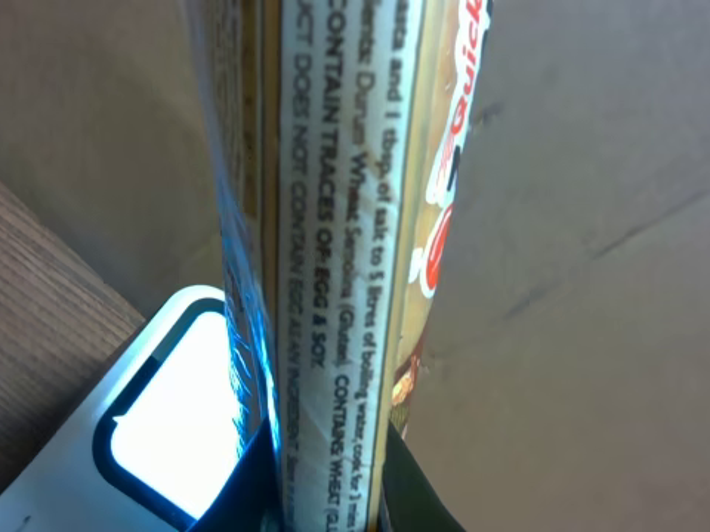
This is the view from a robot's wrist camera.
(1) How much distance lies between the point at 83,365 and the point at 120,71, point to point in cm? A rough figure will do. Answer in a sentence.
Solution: The distance is about 16 centimetres.
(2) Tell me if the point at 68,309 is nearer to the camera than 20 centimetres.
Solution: No.
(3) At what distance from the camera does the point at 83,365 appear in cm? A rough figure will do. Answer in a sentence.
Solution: Its depth is about 24 centimetres.
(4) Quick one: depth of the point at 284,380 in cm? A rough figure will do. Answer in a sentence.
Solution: The point at 284,380 sits about 6 centimetres away.
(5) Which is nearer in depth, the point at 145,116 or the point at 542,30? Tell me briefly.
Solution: Should be the point at 542,30.
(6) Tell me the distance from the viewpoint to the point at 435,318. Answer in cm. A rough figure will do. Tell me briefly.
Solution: 30 centimetres, roughly.
